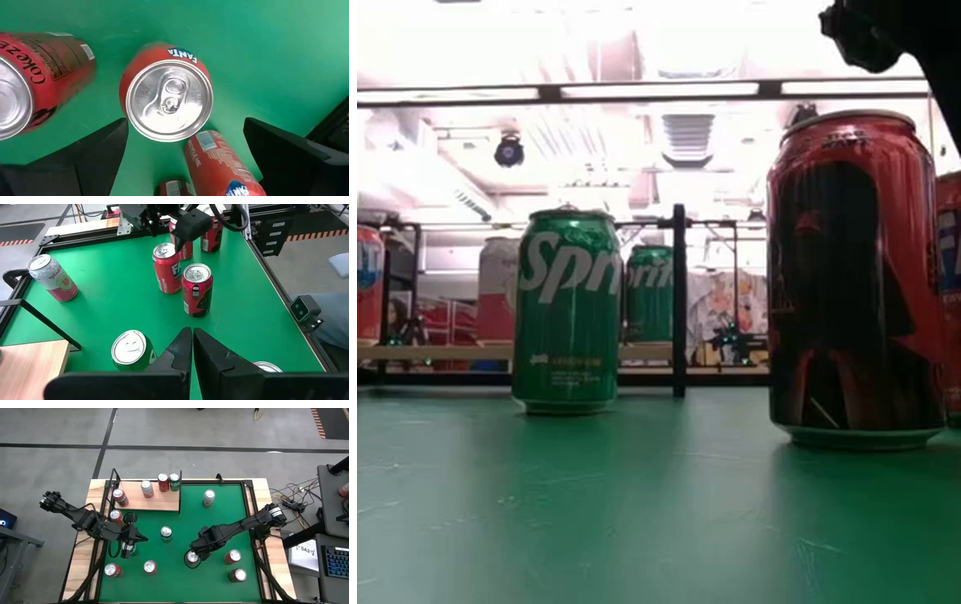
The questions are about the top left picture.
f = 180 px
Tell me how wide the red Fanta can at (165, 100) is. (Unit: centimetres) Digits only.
6.3

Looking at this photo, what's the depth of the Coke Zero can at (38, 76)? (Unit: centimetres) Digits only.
10.1

